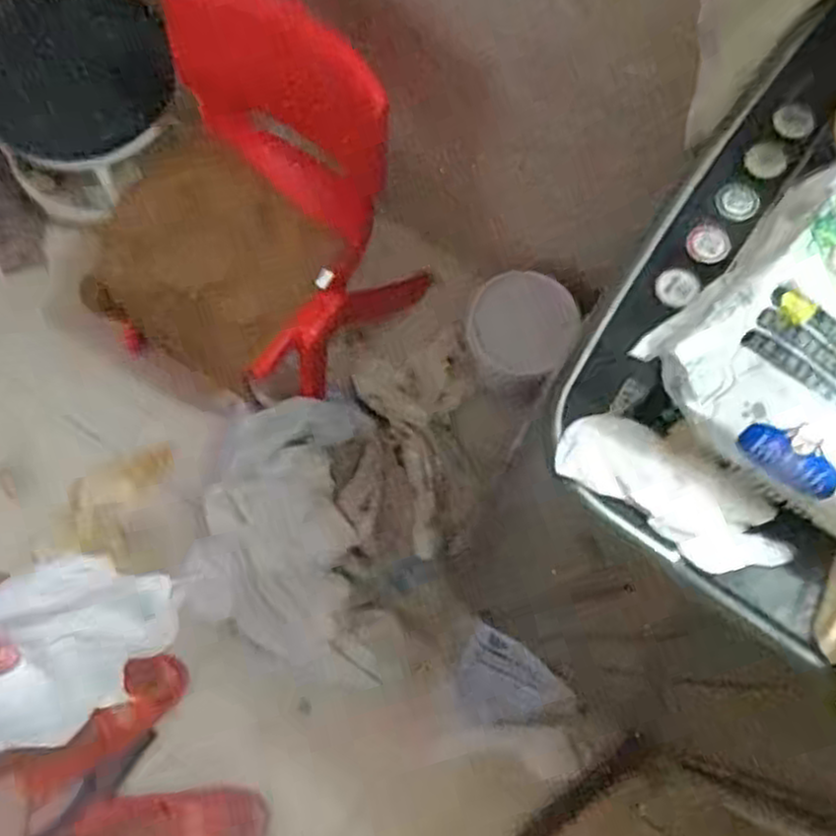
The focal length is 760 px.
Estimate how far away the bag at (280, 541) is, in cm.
107.8
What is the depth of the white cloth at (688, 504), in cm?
36.2
